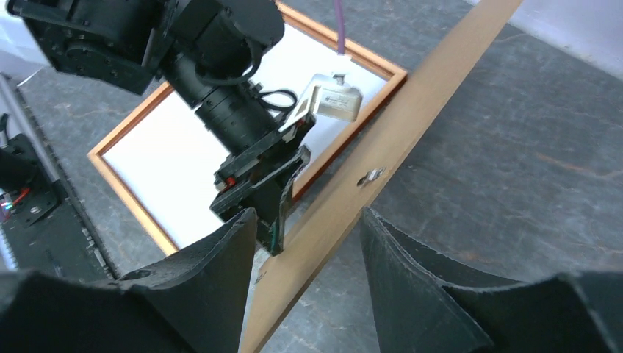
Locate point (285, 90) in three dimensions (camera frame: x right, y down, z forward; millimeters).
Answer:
(-40, -142, 520)

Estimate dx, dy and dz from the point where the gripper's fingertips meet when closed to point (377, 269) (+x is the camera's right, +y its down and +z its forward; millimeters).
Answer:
(25, 15, -39)

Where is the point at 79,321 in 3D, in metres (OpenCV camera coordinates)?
(-0.030, 0.019, 0.041)

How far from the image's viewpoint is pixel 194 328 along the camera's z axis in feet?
0.234

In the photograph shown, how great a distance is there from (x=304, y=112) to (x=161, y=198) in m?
0.326

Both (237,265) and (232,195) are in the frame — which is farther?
(232,195)

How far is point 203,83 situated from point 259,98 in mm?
54

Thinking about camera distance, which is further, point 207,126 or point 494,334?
point 207,126

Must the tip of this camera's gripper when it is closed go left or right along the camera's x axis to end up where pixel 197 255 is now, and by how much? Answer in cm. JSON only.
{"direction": "left", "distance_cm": 3.0}

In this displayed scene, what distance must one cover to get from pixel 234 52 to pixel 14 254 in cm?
53.8

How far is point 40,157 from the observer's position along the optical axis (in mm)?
569

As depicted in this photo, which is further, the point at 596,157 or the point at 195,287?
the point at 596,157

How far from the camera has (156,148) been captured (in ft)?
1.754

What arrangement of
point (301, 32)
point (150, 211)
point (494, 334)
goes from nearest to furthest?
point (494, 334) → point (150, 211) → point (301, 32)

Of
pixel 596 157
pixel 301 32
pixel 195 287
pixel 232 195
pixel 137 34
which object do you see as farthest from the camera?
pixel 301 32

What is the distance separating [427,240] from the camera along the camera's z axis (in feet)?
1.320

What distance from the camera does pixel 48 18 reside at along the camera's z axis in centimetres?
20.2

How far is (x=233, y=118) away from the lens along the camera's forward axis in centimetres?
28.0

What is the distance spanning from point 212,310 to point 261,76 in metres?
0.515

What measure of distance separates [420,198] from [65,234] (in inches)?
21.53

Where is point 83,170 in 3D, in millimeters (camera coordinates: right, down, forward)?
(-395, -12, 549)

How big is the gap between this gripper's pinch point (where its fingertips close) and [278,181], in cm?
12.7

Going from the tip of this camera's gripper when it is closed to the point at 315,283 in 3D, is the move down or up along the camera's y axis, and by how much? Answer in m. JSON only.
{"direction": "down", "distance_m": 0.119}

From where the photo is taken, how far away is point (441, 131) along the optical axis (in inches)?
17.84

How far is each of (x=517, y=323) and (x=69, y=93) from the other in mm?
799

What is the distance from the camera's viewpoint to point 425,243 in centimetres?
40.1

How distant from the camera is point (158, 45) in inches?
9.35
